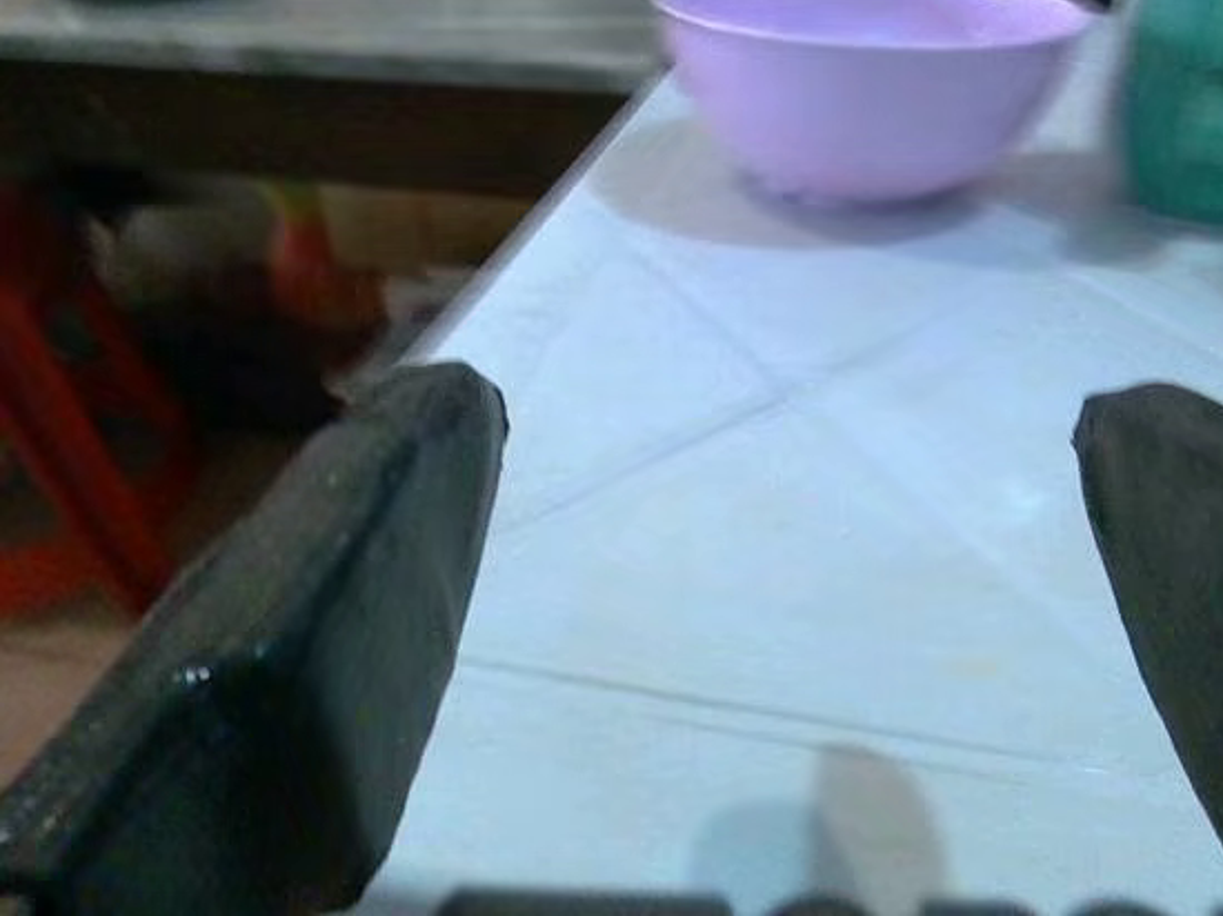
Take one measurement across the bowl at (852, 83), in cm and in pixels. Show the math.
Physical size ≈ 11.5 cm
Edges: (681, 83), (1055, 83)
Size in pixels = 1055 - 681 = 374 px
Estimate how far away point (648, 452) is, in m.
0.195
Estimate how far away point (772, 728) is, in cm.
14.3
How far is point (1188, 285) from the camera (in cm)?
26.3
